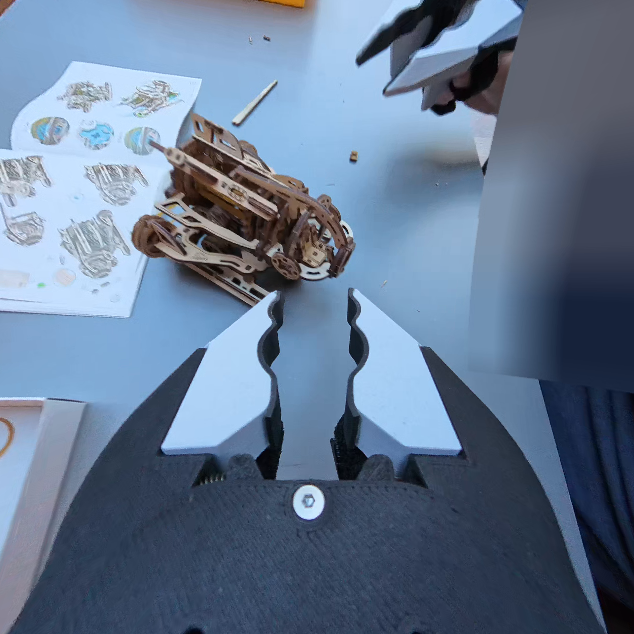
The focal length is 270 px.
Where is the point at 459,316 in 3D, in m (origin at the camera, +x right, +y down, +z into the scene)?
(0.125, 0.000, 0.233)

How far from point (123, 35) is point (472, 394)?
531 mm

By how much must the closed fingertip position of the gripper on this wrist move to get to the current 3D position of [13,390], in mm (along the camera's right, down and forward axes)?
(-198, 62, 21)

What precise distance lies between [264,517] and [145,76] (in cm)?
44.6

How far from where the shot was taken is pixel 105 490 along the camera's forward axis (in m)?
0.056

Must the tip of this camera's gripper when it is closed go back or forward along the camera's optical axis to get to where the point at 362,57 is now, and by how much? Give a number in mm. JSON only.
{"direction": "forward", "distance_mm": 39}

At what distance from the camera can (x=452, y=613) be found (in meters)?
0.038

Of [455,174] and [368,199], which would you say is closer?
[368,199]

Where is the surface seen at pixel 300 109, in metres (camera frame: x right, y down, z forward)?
(-0.020, -0.246, 0.315)

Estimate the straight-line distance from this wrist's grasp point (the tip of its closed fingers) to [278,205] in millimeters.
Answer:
58

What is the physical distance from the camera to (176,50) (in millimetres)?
330

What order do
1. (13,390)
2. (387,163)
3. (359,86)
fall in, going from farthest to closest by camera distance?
(359,86)
(387,163)
(13,390)

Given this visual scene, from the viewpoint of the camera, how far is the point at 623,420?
179mm

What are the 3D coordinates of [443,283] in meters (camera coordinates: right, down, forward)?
(0.116, -0.031, 0.244)

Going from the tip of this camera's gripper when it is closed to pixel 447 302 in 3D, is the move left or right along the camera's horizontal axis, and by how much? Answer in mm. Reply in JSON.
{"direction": "right", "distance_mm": 117}

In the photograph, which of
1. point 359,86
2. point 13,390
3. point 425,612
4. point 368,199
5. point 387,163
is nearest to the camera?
point 425,612

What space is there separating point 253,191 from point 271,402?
0.473ft

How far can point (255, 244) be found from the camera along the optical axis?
6.76 inches

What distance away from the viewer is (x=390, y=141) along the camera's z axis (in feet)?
1.020

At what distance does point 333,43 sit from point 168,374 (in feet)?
1.589

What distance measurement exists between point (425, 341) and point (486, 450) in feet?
0.545

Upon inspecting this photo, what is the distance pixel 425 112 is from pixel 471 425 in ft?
1.341

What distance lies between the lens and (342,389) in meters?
0.198

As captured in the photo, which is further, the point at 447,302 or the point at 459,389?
the point at 447,302

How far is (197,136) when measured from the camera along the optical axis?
0.568 ft

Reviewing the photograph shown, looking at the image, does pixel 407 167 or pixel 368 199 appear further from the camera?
pixel 407 167

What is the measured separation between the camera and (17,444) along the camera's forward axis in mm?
163
